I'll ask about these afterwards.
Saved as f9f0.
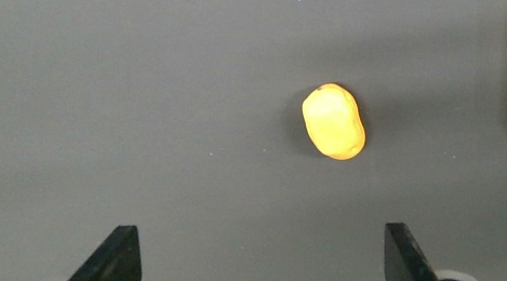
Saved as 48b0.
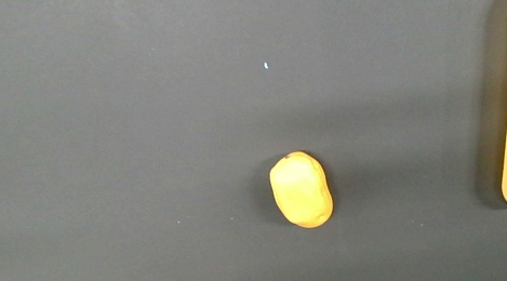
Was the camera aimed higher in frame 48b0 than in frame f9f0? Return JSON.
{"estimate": "yes"}
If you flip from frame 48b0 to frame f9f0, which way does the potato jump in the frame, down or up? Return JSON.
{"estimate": "up"}
